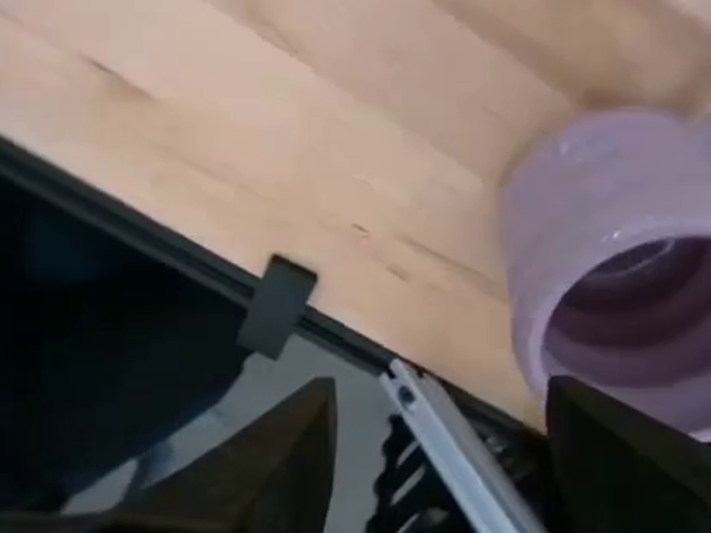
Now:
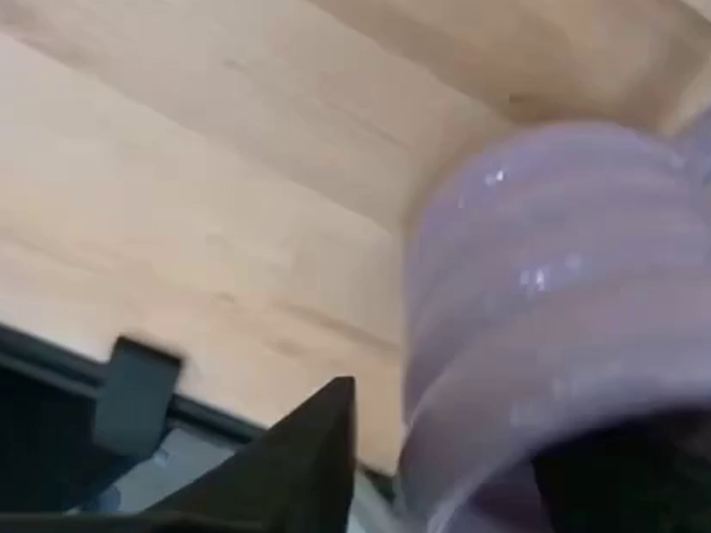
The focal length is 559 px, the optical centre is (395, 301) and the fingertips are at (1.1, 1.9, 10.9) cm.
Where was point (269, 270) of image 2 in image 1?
[397, 211]
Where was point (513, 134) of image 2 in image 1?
[584, 118]
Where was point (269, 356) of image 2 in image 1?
[383, 277]
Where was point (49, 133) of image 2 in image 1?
[259, 98]
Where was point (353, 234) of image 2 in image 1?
[463, 187]
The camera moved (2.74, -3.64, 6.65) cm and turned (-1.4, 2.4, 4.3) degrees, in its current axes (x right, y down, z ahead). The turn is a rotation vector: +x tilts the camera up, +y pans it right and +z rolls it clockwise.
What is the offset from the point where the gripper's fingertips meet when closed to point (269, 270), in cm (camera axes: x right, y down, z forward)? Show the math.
In image 1: (397, 211)
Lens distortion: small
Without the rotation = (397, 211) rotated by (1.4, -2.4, -4.3) degrees = (366, 198)
Parallax in x = 366 − 269 = 97 px
Pixels from centre = 366 − 395 = -29 px
Depth = (focal length × move right − pixels from centre × move ahead) ÷ parallax = (559 × 2.74 − (-29) × 6.65) ÷ 97 = (1531.66 − (-192.85)) ÷ 97 = 1724.51 ÷ 97 = 17.8 cm
Right of the camera = (x − centre x) × depth ÷ focal length = (269 − 395) × 17.8 ÷ 559 = -4.0 cm
Down from the camera = (y − centre y) × depth ÷ focal length = (270 − 301) × 17.8 ÷ 559 = -1.0 cm
Offset = (right, down, depth) − fingertips = (-4.0, -1.0, 17.8) − (1.1, 1.9, 10.9) = (-5.1, -2.9, 6.9) cm
Between the fingers? no
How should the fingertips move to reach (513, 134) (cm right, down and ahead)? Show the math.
In image 1: (584, 118)
Lens distortion: small
Without the rotation = (584, 118) rotated by (1.4, -2.4, -4.3) degrees = (545, 92)
Parallax in y = 92 − 134 = -42 px
Pixels from centre = 92 − 301 = -209 px
Depth = (focal length × move down − pixels from centre × move ahead) ÷ parallax = (559 × (-3.64) − (-209) × 6.65) ÷ (-42) = (-2034.76 − (-1389.85)) ÷ (-42) = -644.91 ÷ (-42) = 15.4 cm
Right of the camera = (x − centre x) × depth ÷ focal length = (513 − 395) × 15.4 ÷ 559 = 3.3 cm
Down from the camera = (y − centre y) × depth ÷ focal length = (134 − 301) × 15.4 ÷ 559 = -4.6 cm
Offset = (right, down, depth) − fingertips = (3.3, -4.6, 15.4) − (1.1, 1.9, 10.9) = (2.2, -6.5, 4.5) cm
Between the fingers? no
